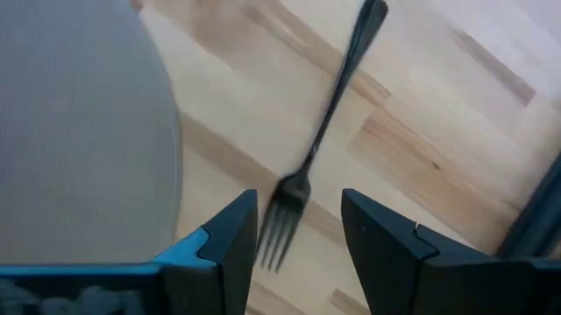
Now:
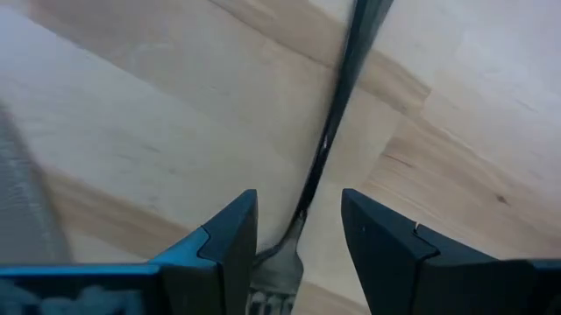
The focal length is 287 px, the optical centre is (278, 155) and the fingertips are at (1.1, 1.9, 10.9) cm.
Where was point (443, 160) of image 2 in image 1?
[400, 137]
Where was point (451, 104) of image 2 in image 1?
[404, 103]
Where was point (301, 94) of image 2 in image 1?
[317, 87]
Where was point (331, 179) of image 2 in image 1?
[330, 137]
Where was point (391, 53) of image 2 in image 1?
[369, 72]
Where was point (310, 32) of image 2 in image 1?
[324, 56]
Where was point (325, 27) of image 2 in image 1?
[332, 54]
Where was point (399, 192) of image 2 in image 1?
[372, 152]
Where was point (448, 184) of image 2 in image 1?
[403, 152]
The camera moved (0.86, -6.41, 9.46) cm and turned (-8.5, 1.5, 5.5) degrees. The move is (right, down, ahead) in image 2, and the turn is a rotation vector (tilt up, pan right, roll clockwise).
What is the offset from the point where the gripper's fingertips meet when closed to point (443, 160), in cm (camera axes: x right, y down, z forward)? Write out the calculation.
Same point in image 1: (400, 137)
Lens distortion: small
Without the rotation = (400, 137) rotated by (8.5, -1.5, -5.5) degrees = (390, 82)
Disparity in y = 82 - 160 = -78 px
Pixels from centre = 82 - 155 = -73 px
Depth = (focal length · move down - pixels from centre · move ahead) / disparity = (287 · (-6.41) - (-73) · 9.46) / (-78) = (-1839.67 - (-690.58)) / (-78) = -1149.09 / (-78) = 14.7 cm
Right of the camera = (x - centre x) · depth / focal length = (443 - 278) · 14.7 / 287 = 8.5 cm
Down from the camera = (y - centre y) · depth / focal length = (160 - 155) · 14.7 / 287 = 0.3 cm
Offset = (right, down, depth) - fingertips = (8.5, 0.3, 14.7) - (1.1, 1.9, 10.9) = (7.4, -1.6, 3.8) cm
Between the fingers? no
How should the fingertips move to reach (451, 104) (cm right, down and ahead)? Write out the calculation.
Same point in image 1: (404, 103)
Lens distortion: small
Without the rotation = (404, 103) rotated by (8.5, -1.5, -5.5) degrees = (392, 46)
Disparity in x = 392 - 451 = -59 px
Pixels from centre = 392 - 278 = 114 px
Depth = (focal length · move right - pixels from centre · move ahead) / disparity = (287 · 0.86 - 114 · 9.46) / (-59) = (246.82 - 1078.44) / (-59) = -831.62 / (-59) = 14.1 cm
Right of the camera = (x - centre x) · depth / focal length = (451 - 278) · 14.1 / 287 = 8.5 cm
Down from the camera = (y - centre y) · depth / focal length = (104 - 155) · 14.1 / 287 = -2.5 cm
Offset = (right, down, depth) - fingertips = (8.5, -2.5, 14.1) - (1.1, 1.9, 10.9) = (7.4, -4.4, 3.2) cm
Between the fingers? no
